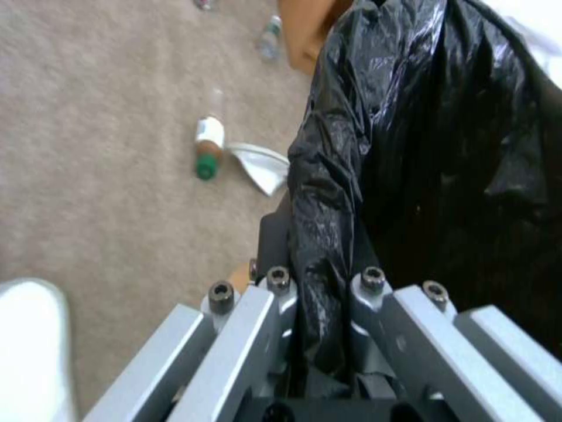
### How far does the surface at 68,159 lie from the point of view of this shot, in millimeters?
About 437 mm.

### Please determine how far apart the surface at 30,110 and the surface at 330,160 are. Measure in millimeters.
About 518 mm.

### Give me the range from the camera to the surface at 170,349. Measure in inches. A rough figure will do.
About 3 in.

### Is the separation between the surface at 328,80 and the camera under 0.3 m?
Yes.

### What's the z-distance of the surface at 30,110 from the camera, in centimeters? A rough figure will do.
About 43 cm.

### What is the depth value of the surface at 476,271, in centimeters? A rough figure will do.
About 19 cm.

